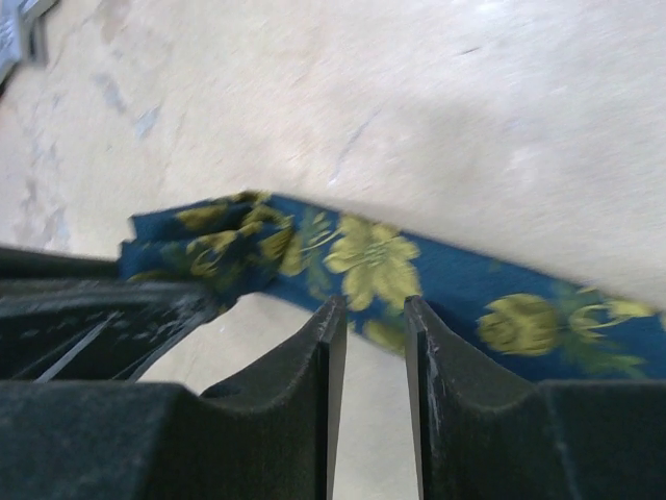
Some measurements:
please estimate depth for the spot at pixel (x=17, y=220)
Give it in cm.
39.5
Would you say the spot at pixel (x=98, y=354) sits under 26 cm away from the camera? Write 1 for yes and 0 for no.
1
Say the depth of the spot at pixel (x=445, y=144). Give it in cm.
15.4
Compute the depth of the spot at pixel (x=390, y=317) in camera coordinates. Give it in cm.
16.3
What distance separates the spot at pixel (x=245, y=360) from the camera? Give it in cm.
23.8
